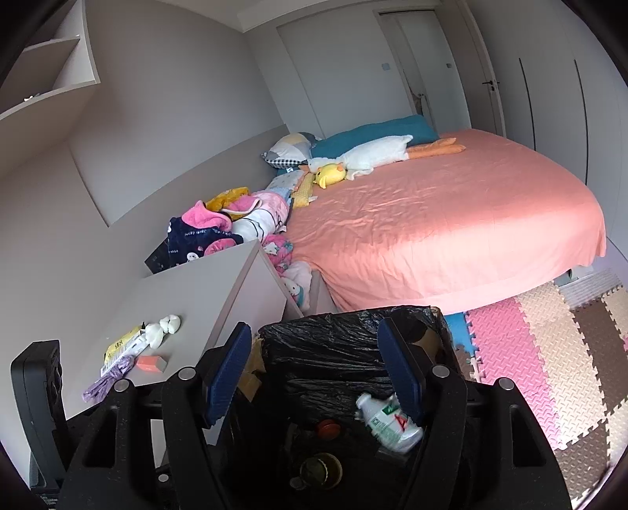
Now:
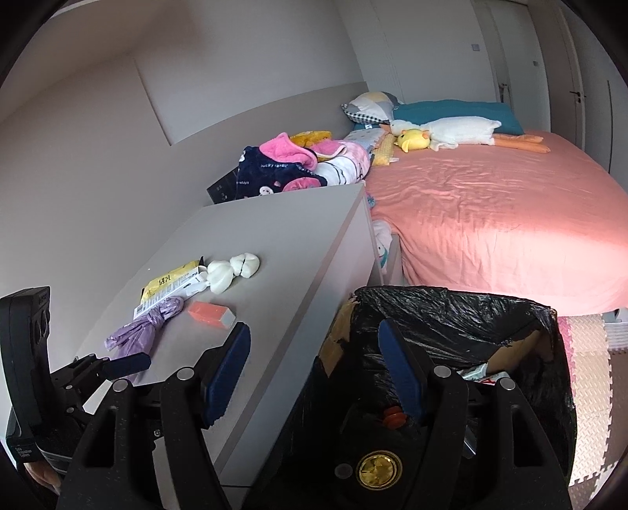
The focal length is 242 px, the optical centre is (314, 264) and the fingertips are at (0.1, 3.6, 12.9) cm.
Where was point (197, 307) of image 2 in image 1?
[142, 360]
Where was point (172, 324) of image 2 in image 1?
[128, 376]
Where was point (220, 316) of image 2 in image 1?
[155, 363]
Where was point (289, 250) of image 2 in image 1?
[200, 308]
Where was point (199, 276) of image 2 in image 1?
[141, 337]
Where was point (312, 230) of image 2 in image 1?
[215, 290]
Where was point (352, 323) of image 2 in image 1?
[264, 357]
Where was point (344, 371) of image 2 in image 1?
[266, 396]
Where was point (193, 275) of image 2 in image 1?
[137, 337]
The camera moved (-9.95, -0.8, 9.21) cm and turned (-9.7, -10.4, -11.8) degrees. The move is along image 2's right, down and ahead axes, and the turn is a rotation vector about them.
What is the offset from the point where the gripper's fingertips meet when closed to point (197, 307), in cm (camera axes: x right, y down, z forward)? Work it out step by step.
Match in image 1: (142, 360)
Lens distortion: too large to triangulate
Depth by eye: about 27.5 cm
Right of the camera: about -14.7 cm
Down from the camera: about 5.4 cm
Offset = (right, down, depth) - fingertips = (-14.7, 5.4, 27.5) - (0.1, 3.6, 12.9) = (-14.8, 1.8, 14.6) cm
Between the fingers? no
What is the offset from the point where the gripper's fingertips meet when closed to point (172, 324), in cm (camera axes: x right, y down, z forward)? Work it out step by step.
Match in image 1: (128, 376)
Lens distortion: too large to triangulate
Depth by eye: about 29.4 cm
Right of the camera: about -20.2 cm
Down from the camera: about 8.6 cm
Offset = (right, down, depth) - fingertips = (-20.2, 8.6, 29.4) - (0.1, 3.6, 12.9) = (-20.3, 5.0, 16.5) cm
Between the fingers? no
